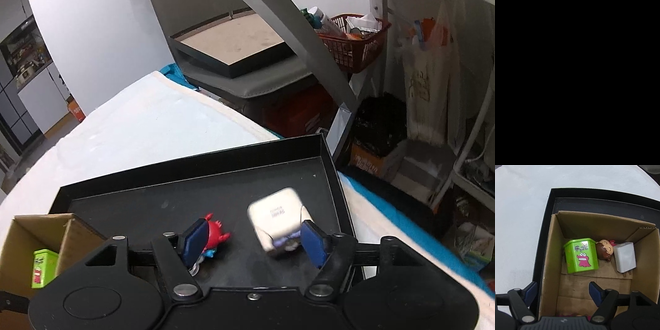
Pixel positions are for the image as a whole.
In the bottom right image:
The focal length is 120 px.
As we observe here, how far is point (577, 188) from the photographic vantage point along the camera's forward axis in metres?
0.24

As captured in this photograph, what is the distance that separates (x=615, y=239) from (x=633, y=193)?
173 millimetres

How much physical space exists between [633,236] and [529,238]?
0.22m

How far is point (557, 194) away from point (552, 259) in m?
0.18

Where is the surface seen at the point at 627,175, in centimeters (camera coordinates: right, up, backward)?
(15.9, 22.1, -29.7)

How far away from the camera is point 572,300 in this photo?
8.27 inches

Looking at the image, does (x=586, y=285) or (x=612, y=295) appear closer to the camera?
(x=612, y=295)

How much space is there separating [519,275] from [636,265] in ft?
0.78

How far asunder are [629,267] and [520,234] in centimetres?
24.5

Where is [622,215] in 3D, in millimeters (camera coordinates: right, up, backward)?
(104, 73, -255)

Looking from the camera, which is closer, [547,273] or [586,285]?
[547,273]

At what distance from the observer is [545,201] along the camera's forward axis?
0.29 meters

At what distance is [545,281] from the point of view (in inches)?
5.42

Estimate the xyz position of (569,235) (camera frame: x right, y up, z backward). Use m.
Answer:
(-0.014, 0.021, -0.215)

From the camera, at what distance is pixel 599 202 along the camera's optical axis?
0.27m

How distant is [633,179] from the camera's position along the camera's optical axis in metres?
0.29

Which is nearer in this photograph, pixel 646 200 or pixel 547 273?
pixel 547 273

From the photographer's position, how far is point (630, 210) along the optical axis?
0.26 m

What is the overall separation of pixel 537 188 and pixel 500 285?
0.916 ft

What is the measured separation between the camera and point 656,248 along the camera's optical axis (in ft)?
0.46

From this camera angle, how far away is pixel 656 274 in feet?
0.45

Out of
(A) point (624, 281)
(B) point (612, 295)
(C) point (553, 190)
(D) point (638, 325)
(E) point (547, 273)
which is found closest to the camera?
(D) point (638, 325)

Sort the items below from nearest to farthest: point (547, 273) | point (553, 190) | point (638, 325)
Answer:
point (638, 325)
point (547, 273)
point (553, 190)
